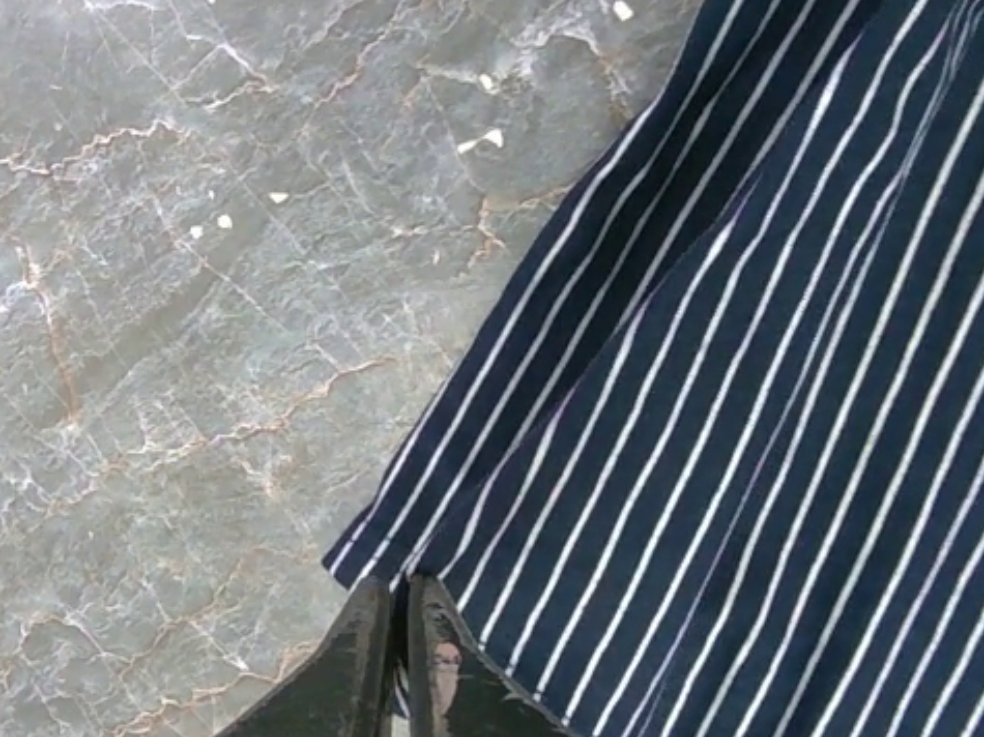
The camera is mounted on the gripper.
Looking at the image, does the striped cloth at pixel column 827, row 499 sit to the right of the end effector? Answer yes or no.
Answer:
Yes.
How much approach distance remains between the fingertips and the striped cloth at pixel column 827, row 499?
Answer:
2.6 cm.
